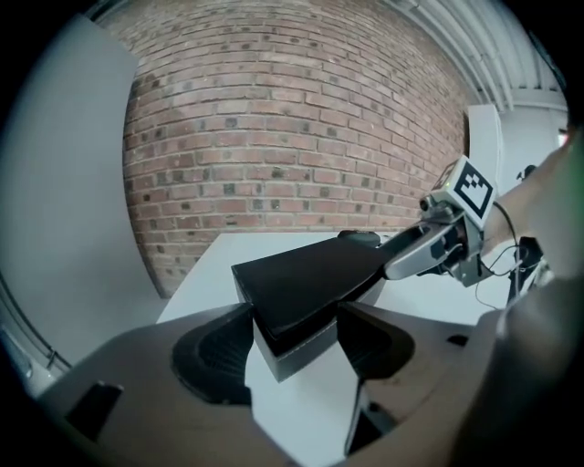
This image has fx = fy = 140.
<question>How far is point 399,195 from me, looking through this camera? (in millimetres) Reply in plain English.</question>
<answer>I'd say 601 mm.</answer>
<question>Who's closer to the camera, point 245,324 or point 417,255? Reply in plain English.</question>
<answer>Point 245,324 is closer.</answer>
<question>Is point 214,127 more remote from the camera than point 397,147? Return a boolean.</question>
<answer>false</answer>
<question>From where this photo was taken, how far away is point 377,197? (in millimetres) Reply in plain English.</question>
<answer>The depth is 582 mm.</answer>
<question>How long would a straight line from point 377,197 to point 214,127 be? (in millimetres) Reply in plain English.</question>
<answer>Close to 731 mm.</answer>
